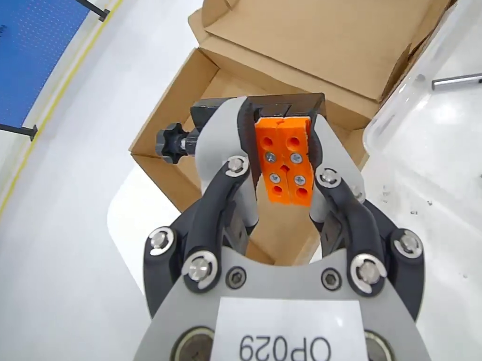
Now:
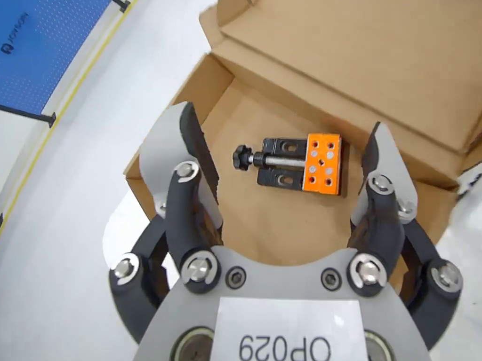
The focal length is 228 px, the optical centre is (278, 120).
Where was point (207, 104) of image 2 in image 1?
[196, 93]
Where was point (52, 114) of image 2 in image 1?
[33, 127]
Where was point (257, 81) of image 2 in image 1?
[238, 68]
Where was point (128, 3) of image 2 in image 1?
[108, 12]
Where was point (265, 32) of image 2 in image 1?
[242, 30]
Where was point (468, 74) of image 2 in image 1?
[388, 51]
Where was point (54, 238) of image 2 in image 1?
[43, 251]
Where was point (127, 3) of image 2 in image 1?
[107, 11]
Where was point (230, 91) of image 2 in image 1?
[215, 81]
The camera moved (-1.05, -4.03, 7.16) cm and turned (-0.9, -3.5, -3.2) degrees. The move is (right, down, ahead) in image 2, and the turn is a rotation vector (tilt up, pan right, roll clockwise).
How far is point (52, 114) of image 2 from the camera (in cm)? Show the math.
Same point in image 1: (33, 127)
Lens distortion: too large to triangulate
Depth ≈ 208.9 cm
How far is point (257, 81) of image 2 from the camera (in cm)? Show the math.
Same point in image 1: (238, 68)
Lens distortion: small
Without the rotation = (238, 68) rotated by (0.9, 3.5, 3.2) degrees = (255, 63)
Shift in y = 63 - 81 = -18 px
Pixels from centre = 63 - 120 = -57 px
Depth = (focal length * move down - pixels from centre * move ahead) / shift = (228 * (-4.03) - (-57) * 7.16) / (-18) = (-918.84 - (-408.12)) / (-18) = -510.72 / (-18) = 28.4 cm
